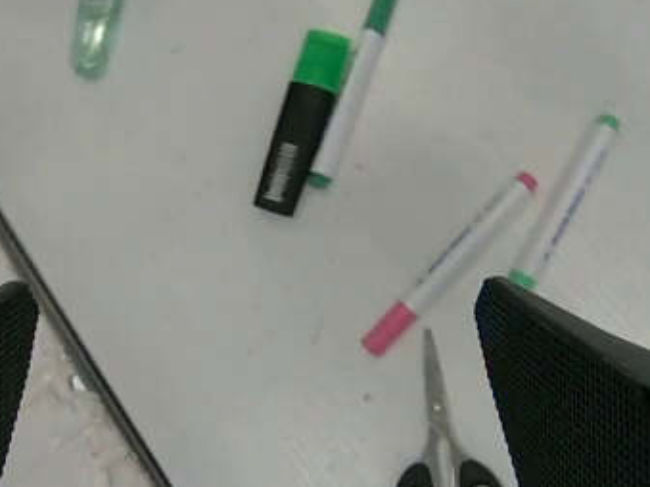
Point (139, 77) appears at a camera distance of 0.448 m.
Point (280, 405) appears at a camera distance of 0.409 m.
Point (438, 119) appears at a camera distance of 0.413 m.
Point (52, 357) appears at a camera distance of 0.429 m.
Point (257, 31) appears at a camera distance of 0.438 m.
Point (555, 359) appears at a camera distance of 0.115 m.
The real-world distance between point (52, 357) and point (139, 77) is approximately 0.174 m.
The distance from the camera to point (208, 344) comes out to 0.420 m.
